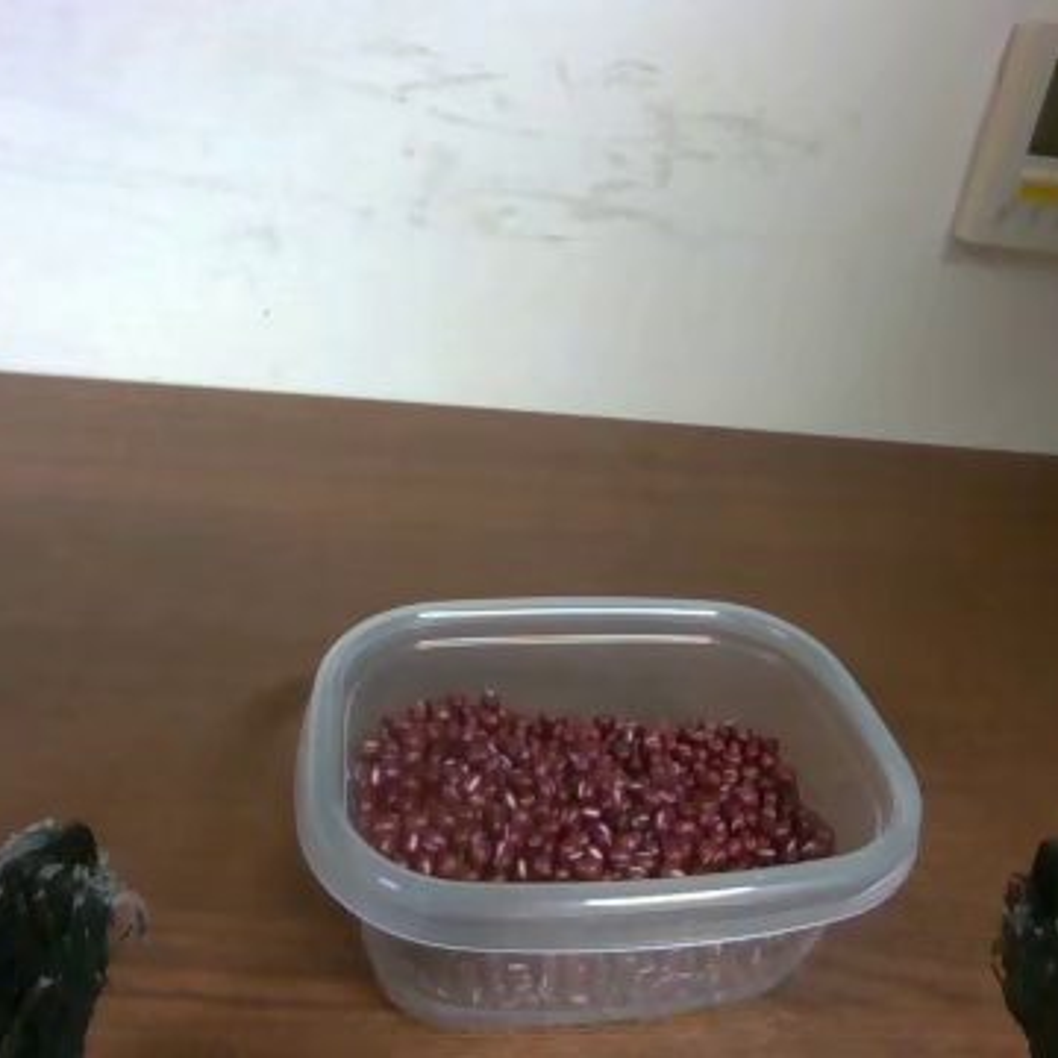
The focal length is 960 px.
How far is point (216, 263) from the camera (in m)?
0.561
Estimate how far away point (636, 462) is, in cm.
58.5
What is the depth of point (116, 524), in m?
0.452
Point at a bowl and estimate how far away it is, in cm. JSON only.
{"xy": [536, 953], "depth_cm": 21.2}
